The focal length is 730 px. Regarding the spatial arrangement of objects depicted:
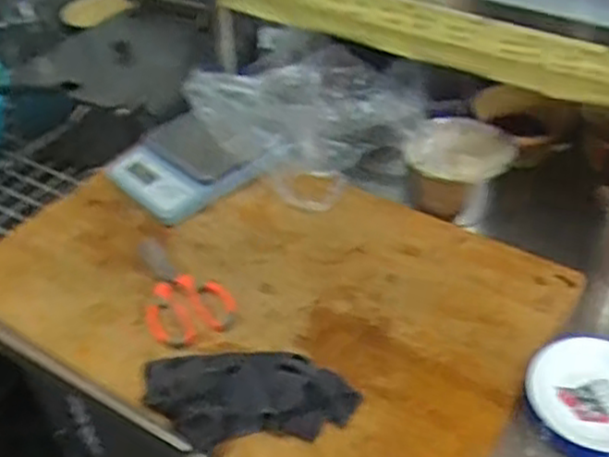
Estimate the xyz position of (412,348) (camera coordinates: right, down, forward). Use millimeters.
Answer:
(122, 135, 821)

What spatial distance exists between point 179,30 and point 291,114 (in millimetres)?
382

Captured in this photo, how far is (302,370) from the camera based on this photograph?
0.776m

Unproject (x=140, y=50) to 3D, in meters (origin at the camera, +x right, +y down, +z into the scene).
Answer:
(-0.281, -0.305, 1.252)

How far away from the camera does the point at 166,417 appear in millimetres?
760

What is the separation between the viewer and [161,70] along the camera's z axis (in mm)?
1242

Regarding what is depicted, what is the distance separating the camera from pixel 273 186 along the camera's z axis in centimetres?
98.5

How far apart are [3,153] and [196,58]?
397mm

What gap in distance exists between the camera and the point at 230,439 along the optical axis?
74.6 cm

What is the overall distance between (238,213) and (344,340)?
0.242m

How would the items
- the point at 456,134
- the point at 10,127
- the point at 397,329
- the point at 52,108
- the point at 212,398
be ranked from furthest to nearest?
the point at 10,127 → the point at 52,108 → the point at 456,134 → the point at 397,329 → the point at 212,398

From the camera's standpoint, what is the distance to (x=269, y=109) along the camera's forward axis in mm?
1003

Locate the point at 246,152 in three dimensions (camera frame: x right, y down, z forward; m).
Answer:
(-0.081, -0.106, 1.012)

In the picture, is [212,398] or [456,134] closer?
[212,398]

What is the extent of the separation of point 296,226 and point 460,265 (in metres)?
0.221

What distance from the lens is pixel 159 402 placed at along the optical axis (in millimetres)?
757

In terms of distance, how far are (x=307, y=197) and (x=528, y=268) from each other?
30.5cm

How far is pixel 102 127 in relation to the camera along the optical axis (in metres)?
1.187

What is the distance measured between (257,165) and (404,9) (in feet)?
1.022

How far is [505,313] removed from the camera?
34.03 inches

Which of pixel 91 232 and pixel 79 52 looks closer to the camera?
pixel 91 232

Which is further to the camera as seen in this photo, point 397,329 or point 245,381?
point 397,329

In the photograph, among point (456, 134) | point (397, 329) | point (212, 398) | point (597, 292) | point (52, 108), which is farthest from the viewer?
point (52, 108)
